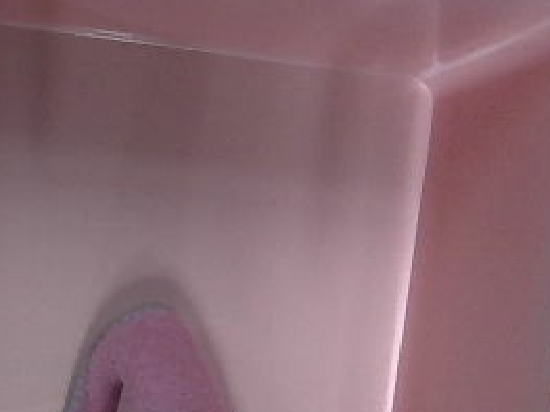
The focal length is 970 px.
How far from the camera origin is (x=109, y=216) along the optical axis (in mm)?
339

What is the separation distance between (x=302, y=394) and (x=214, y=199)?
3.05 inches

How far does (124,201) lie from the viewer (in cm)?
34.0

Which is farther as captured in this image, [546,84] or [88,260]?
[88,260]

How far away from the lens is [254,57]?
0.349m

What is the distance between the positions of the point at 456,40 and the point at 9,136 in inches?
5.97

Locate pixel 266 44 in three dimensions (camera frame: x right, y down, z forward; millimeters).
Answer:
(-3, -55, 339)

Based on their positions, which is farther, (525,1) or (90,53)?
(90,53)

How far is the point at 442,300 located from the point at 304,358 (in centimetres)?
5.3

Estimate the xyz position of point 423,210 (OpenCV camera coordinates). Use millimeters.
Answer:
(53, 2, 359)

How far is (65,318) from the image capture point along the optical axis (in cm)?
33.6

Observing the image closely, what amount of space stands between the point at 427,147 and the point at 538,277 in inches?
3.67

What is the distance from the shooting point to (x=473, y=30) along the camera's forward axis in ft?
0.989

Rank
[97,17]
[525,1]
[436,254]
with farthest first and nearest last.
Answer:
[436,254], [97,17], [525,1]

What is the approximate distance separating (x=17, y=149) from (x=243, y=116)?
0.265 feet

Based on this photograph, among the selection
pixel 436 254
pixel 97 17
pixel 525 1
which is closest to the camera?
pixel 525 1

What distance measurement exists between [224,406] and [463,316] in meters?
0.090

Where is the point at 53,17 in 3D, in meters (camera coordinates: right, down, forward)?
(-0.075, -0.064, 0.328)

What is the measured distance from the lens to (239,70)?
1.143 ft

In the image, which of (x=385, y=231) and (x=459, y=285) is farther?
(x=385, y=231)

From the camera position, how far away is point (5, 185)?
33.2cm

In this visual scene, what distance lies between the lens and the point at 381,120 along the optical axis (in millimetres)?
358

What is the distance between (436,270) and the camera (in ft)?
1.126
